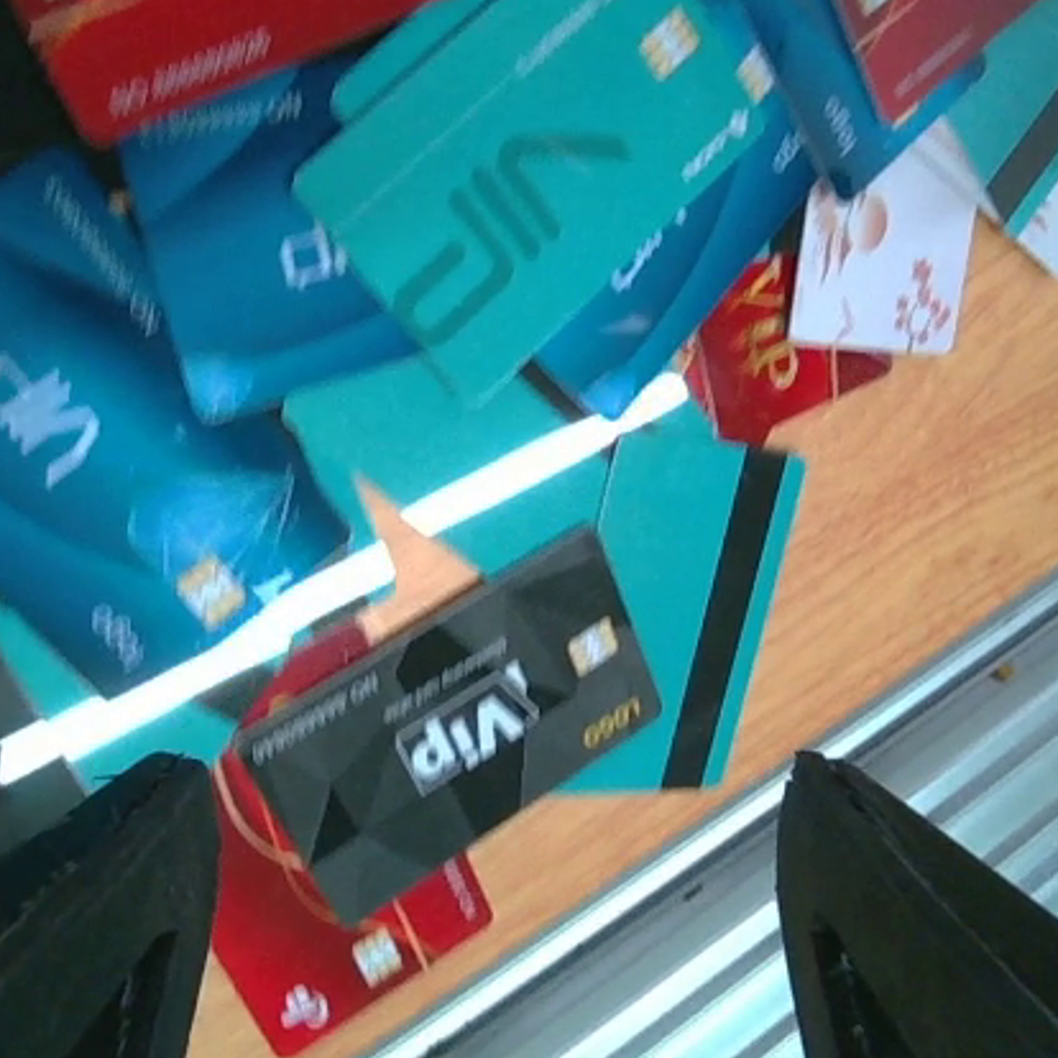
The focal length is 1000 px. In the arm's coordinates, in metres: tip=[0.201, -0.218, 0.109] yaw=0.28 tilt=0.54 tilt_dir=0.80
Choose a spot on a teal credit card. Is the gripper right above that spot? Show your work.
Teal credit card: pixel (494, 187)
Spot straight below the gripper: (250, 546)
Error right in the image ≈ 0.047 m
Error up in the image ≈ 0.065 m
Image right, in the arm's axes = (cos(yaw), sin(yaw)) = (cos(0.28), sin(0.28)) = (0.961, 0.276)
Image up, in the arm's axes = (-sin(yaw), cos(yaw)) = (-0.276, 0.961)
Move = error right × image right + error up × image up = 0.047 × (0.961, 0.276) + 0.065 × (-0.276, 0.961) = (0.027, 0.075) m
Target = tip + move = (0.201, -0.218) + (0.027, 0.075) = (0.228, -0.143) m
Length of the move = √(0.027² + 0.075²) = 0.080 m
Lined up (within 0.02 m)? 0.080 ≥ 0.02, so no
